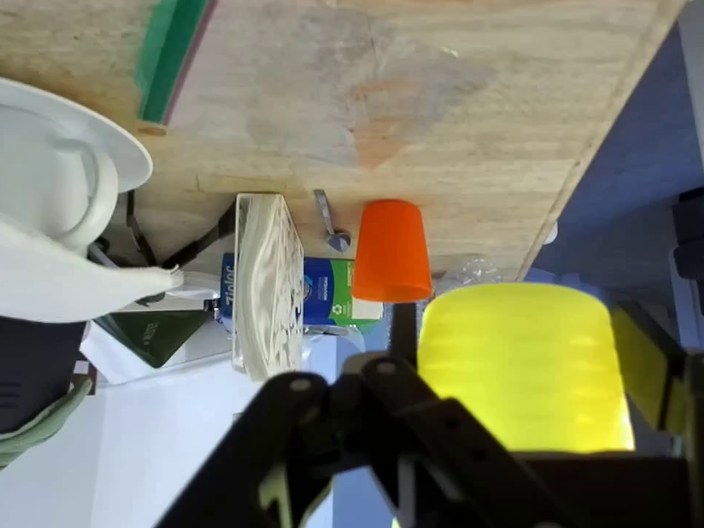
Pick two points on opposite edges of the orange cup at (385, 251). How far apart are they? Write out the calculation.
Physical size ~ 6.9 cm
Edge pixels: (356, 251), (427, 251)
Size in the image = 427 - 356 = 71 px
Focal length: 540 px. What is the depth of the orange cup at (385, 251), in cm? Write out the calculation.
Distance = focal length * physical size / size in the image = 540 * 6.9 / 71 = 52.5 cm
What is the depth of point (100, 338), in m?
1.550
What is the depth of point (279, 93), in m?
0.328
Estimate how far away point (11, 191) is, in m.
0.303
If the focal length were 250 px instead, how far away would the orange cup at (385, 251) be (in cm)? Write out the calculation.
Distance = focal length * physical size / size in the image = 250 * 6.9 / 71 = 24.3 cm
